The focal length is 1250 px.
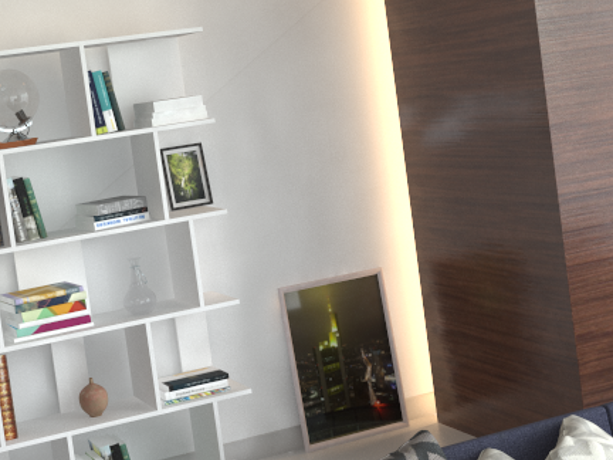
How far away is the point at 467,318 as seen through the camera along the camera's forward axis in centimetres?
521

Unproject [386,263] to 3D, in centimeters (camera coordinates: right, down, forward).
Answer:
(35, 14, 557)

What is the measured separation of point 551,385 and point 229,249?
1402 mm

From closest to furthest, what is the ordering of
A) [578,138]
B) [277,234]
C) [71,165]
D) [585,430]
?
1. [585,430]
2. [578,138]
3. [71,165]
4. [277,234]

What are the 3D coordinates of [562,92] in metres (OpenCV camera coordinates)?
(0.90, -0.49, 4.50)

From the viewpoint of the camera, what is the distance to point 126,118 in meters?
4.98

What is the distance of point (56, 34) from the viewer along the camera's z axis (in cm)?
486

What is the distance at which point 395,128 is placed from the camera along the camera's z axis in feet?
18.2

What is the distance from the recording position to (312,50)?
5.35 m

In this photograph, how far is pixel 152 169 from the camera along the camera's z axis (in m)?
4.82

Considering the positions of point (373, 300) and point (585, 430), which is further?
point (373, 300)

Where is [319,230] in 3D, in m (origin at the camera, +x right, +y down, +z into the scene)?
(0.06, 0.00, 5.42)

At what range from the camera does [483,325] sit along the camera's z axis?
511 centimetres

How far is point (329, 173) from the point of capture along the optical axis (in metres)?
5.42

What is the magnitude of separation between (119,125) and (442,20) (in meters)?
1.34

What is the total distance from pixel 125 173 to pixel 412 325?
58.8 inches

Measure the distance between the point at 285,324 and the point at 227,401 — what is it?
40 cm

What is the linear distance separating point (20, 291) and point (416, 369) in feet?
6.10

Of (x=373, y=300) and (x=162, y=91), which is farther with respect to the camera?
(x=373, y=300)

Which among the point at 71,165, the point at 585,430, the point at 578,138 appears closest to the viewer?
the point at 585,430

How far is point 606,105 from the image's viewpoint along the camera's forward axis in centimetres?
458

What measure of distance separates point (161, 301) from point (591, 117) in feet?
6.01

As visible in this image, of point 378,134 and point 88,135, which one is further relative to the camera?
point 378,134
